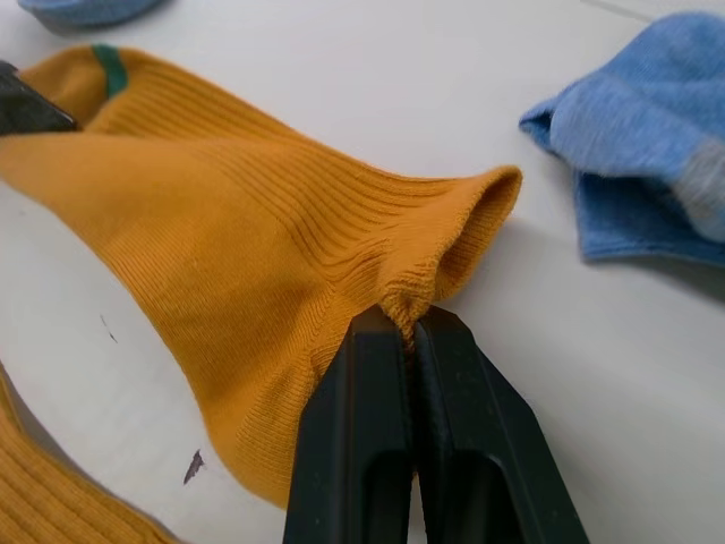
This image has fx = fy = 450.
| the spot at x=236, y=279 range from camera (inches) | 4.6 |
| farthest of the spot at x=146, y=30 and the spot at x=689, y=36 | spot at x=146, y=30 |
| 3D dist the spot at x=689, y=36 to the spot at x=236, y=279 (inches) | 6.2 |
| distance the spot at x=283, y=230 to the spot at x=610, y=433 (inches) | 3.8 |
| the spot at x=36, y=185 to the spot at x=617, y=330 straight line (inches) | 7.3 |
